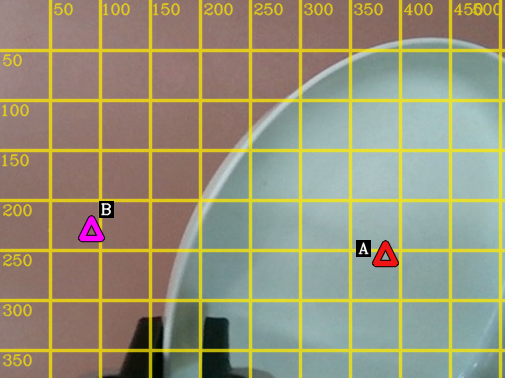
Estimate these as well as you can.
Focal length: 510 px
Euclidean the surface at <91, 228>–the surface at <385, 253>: 33.7 centimetres
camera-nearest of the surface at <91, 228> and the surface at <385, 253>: the surface at <385, 253>
